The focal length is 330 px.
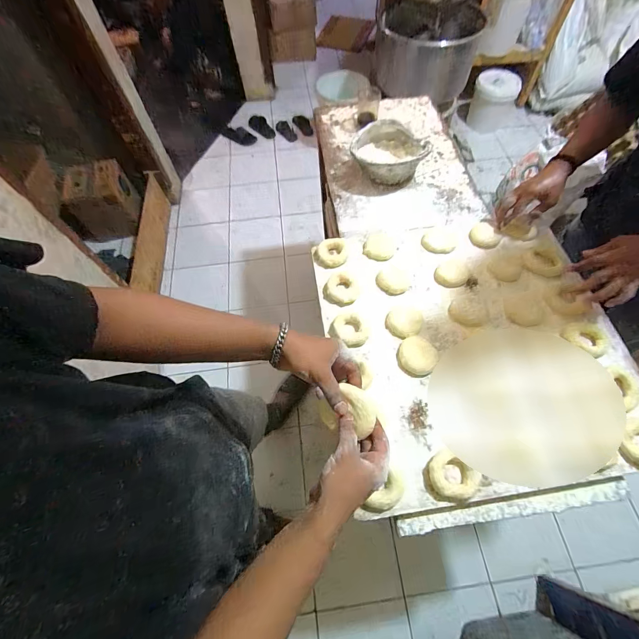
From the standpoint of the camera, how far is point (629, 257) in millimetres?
588

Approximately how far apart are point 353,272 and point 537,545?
1.35 m

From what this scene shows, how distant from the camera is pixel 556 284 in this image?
27.50 inches

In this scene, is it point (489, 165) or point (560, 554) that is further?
point (489, 165)

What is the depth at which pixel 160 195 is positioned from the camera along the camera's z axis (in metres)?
1.97

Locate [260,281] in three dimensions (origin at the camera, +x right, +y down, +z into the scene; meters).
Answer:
(-0.333, -0.218, 1.871)

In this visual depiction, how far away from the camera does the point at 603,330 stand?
64.9 centimetres

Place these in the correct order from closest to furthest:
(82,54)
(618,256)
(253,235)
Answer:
(618,256), (82,54), (253,235)

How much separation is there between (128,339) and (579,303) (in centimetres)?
81.9

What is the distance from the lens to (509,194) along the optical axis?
0.73 m

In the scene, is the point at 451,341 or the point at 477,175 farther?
the point at 477,175

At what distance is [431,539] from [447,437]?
1.06m

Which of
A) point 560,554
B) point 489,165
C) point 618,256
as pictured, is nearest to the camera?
point 618,256

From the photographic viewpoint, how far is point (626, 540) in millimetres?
1259

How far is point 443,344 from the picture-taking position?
25.70 inches

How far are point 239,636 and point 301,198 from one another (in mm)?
2084

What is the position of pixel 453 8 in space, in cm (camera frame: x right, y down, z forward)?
(74.0, -170.9, 175.7)

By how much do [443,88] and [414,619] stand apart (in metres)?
2.42

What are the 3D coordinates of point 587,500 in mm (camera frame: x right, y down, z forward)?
(454, 306, 542)

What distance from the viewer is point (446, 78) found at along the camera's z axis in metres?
1.73

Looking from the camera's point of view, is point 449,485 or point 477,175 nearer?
point 449,485

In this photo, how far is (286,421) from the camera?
143.3 cm

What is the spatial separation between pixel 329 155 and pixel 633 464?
100.8 cm
